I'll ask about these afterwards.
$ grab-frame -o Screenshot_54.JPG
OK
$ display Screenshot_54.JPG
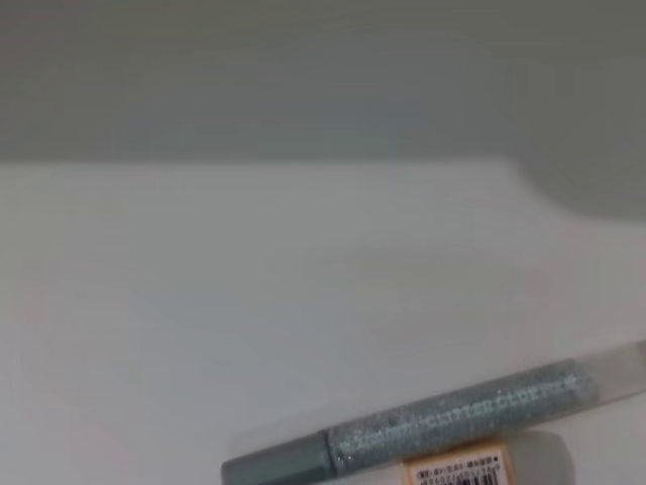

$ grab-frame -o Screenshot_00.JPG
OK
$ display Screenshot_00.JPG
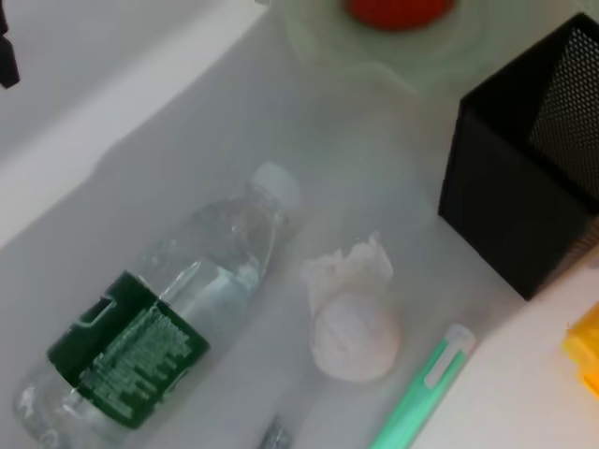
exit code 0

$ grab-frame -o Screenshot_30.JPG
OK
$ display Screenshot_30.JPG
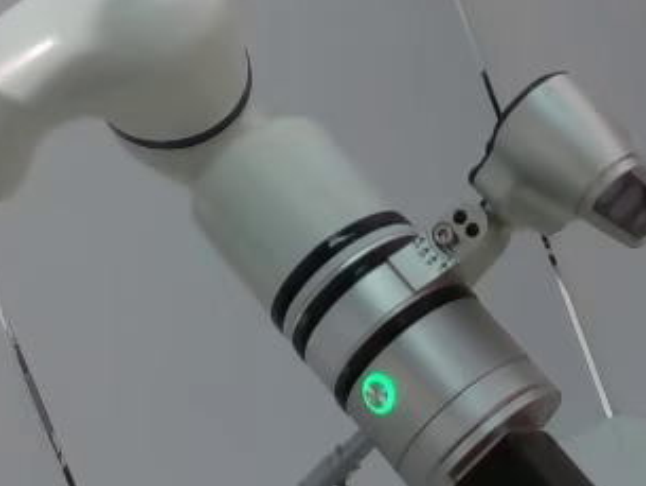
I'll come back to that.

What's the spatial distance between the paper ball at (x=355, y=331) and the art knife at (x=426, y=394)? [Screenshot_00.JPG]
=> around 1.9 inches
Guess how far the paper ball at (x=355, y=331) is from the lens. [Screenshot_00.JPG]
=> around 12.3 inches
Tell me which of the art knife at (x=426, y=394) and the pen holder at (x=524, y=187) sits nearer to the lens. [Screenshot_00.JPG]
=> the pen holder
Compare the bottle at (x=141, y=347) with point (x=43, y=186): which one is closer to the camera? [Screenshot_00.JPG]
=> the bottle at (x=141, y=347)
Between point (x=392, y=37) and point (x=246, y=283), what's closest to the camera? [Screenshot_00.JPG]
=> point (x=246, y=283)
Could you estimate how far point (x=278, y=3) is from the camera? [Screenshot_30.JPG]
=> around 38.8 inches
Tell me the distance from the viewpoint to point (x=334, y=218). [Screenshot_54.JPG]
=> around 7.6 inches
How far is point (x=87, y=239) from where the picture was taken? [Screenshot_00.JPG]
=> around 14.0 inches
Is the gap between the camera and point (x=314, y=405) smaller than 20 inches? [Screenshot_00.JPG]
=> yes
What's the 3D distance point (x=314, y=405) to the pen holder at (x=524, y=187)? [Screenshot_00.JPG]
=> around 6.0 inches
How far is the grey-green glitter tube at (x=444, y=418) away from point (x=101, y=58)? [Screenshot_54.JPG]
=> around 6.1 inches
